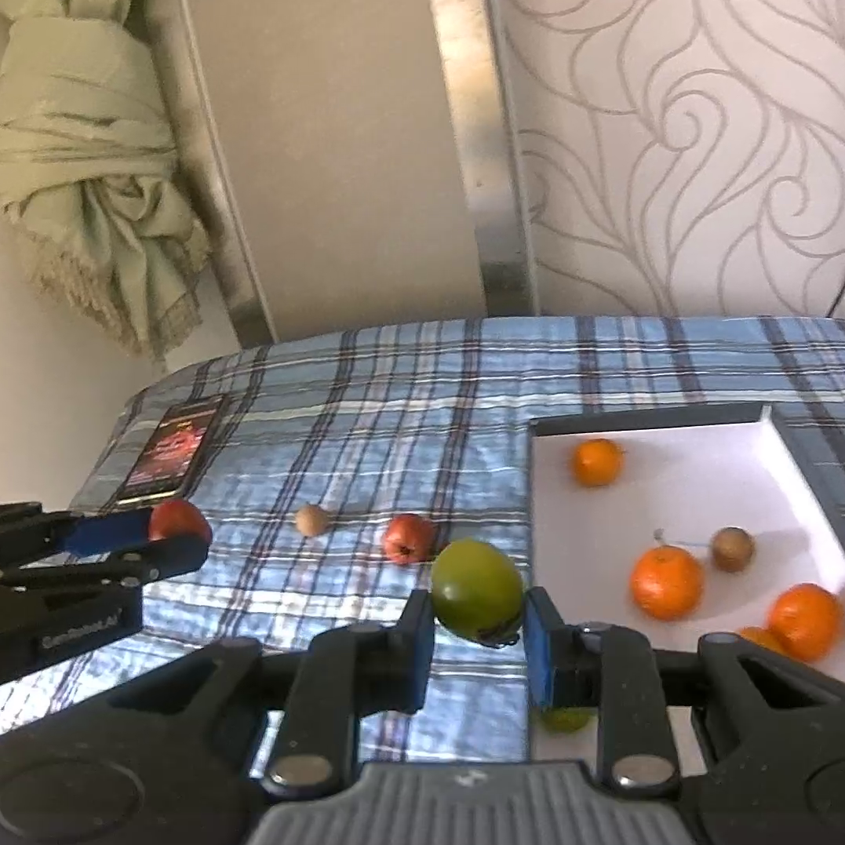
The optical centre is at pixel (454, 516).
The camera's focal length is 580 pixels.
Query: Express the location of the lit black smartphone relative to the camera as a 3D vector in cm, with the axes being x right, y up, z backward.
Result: (-28.9, 0.6, -50.9)
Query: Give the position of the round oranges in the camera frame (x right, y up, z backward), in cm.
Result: (9.7, -6.3, -28.1)
